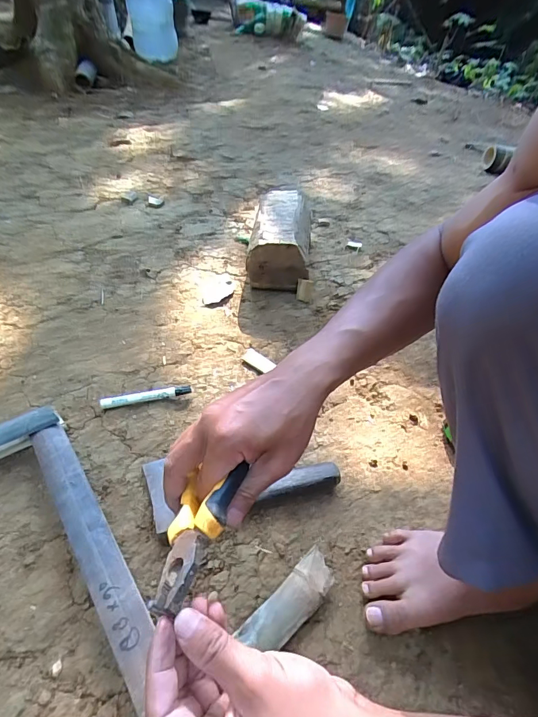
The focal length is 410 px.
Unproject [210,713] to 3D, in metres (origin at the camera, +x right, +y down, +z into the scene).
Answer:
(-0.035, 0.211, 0.243)

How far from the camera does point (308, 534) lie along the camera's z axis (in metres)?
0.533

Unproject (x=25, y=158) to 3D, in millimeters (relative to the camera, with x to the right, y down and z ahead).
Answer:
(-861, -707, 1442)

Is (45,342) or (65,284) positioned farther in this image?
(65,284)

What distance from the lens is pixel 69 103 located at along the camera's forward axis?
6.829 feet

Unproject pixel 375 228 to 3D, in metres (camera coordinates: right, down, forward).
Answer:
(0.306, -0.374, 1.179)

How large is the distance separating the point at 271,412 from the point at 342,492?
1.058ft

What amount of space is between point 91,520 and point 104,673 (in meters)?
0.156

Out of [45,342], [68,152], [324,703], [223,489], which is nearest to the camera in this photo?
[324,703]

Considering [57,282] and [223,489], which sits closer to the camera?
[223,489]

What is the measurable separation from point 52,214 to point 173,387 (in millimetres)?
779

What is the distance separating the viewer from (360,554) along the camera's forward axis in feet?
1.678

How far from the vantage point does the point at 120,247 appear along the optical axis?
1028mm

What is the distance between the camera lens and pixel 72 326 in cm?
81.3

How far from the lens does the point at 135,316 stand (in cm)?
84.3

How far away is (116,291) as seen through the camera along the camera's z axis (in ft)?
2.935

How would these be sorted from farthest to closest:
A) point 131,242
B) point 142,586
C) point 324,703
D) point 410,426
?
1. point 131,242
2. point 410,426
3. point 142,586
4. point 324,703

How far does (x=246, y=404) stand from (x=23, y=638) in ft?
1.276

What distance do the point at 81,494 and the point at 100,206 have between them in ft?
3.125

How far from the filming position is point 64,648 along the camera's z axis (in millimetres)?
438

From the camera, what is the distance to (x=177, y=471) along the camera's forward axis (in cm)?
32.4

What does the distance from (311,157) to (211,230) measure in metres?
0.653

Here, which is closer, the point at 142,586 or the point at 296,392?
the point at 296,392
